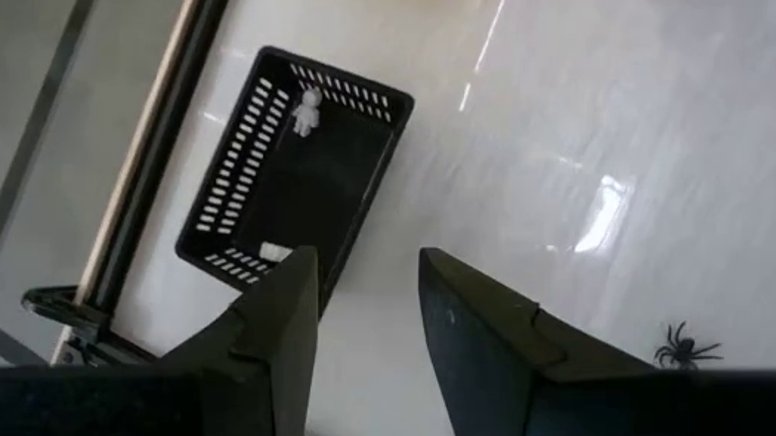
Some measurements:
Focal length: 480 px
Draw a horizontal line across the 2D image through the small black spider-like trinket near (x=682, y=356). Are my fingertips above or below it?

In the 2D image, the fingertips are above the small black spider-like trinket near (x=682, y=356).

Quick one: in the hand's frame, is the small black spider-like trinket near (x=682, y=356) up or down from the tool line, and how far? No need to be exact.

It's 14 cm down.

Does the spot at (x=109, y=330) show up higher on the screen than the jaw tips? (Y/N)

N.

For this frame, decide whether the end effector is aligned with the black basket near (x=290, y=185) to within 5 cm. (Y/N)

N

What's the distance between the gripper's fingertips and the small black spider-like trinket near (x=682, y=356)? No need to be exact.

I'd put it at 27 cm.

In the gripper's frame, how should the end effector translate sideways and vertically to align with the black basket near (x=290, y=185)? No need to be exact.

It's 4 cm left and 7 cm down in the gripper's frame.

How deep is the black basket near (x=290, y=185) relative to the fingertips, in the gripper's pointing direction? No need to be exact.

I'd say 24 cm.

